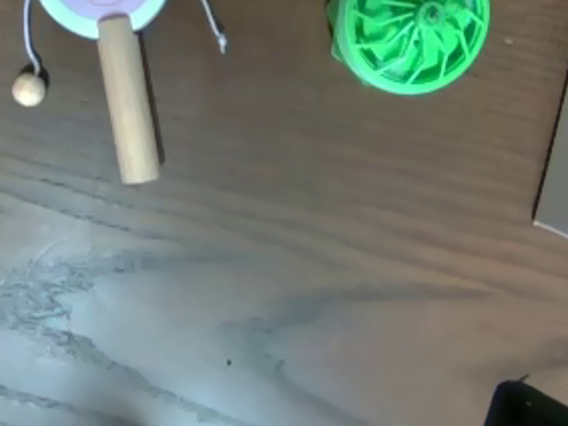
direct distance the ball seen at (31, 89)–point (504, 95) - 18.0 centimeters
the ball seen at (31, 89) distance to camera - 22.2 centimeters
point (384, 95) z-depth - 25.8 centimeters
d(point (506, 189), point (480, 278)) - 3.7 centimeters
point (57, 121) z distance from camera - 23.4 centimeters
